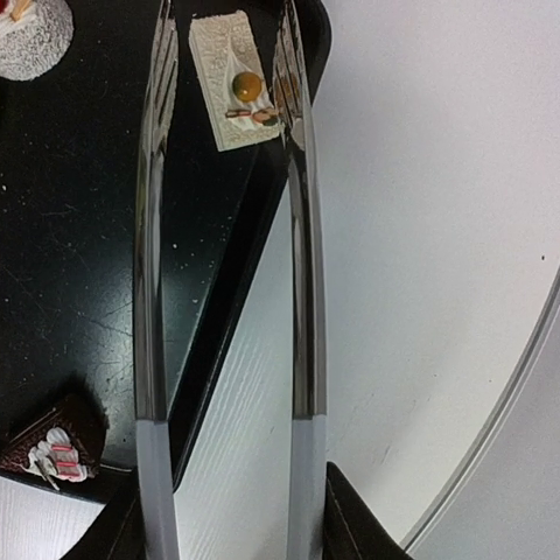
Swiping the white cake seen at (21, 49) away from the gripper: right or left, from the camera's view? Format: JSON
Answer:
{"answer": "left"}
Swinging the camera to the left, is the white cake lost from view later or earlier than the middle of the current shot? Format: JSON
Answer:
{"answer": "later"}
